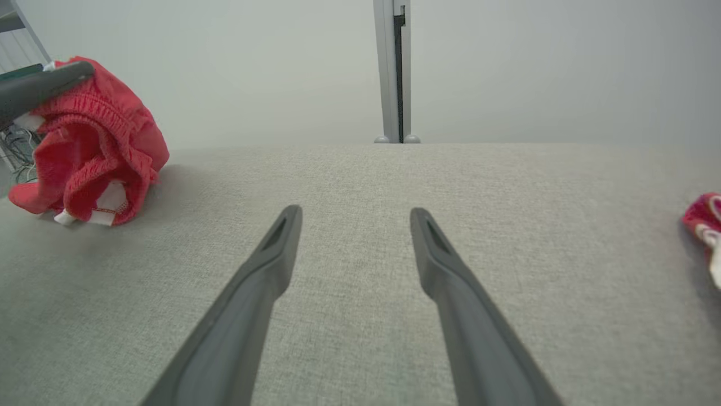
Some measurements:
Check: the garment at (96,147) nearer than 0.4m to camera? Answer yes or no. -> Yes.
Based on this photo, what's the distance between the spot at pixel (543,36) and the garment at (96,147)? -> Just about 650mm.
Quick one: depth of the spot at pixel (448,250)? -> Maybe 87mm.
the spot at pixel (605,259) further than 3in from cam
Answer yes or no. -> Yes.
